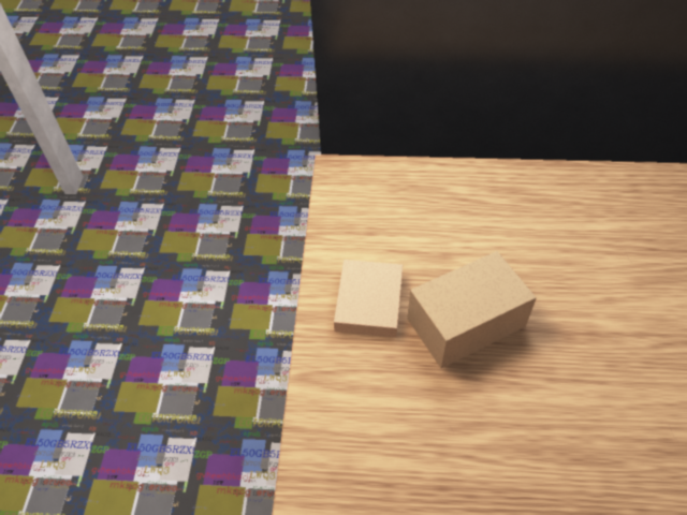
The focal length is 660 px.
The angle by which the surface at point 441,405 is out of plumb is 90°.
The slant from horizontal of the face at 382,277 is 0°.
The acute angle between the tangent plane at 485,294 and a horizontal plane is 0°.
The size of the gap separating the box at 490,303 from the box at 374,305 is 0.5 inches.
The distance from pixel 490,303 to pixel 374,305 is 6.7 inches.
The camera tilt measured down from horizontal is 53°.
